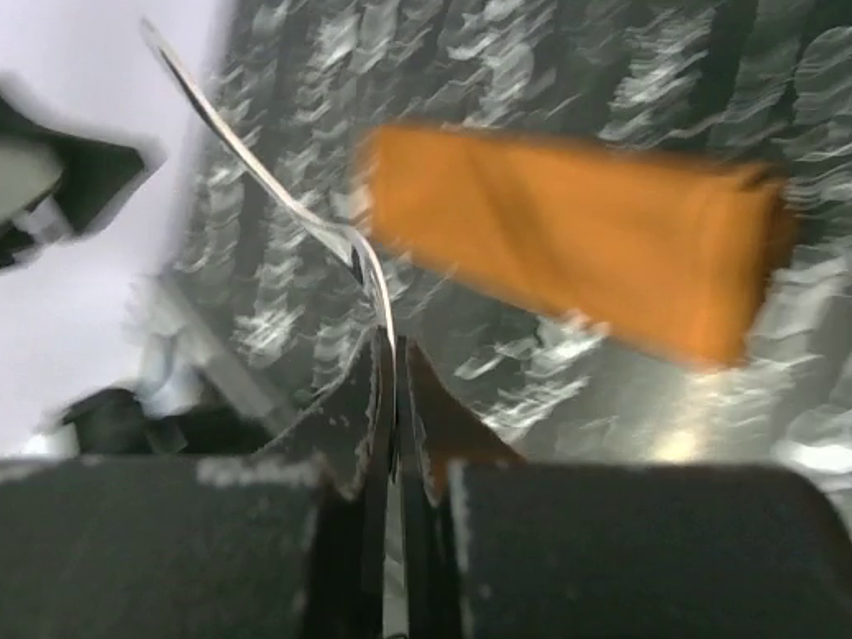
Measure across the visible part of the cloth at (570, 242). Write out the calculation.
Actual size ≈ 9.2 cm
Edge pixels: (561, 316), (584, 142)
Size in the image = √((584 − 561)² + (316 − 142)²) = 176 px
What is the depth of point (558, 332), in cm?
34.2
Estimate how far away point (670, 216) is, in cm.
27.9
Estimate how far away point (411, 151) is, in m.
0.407
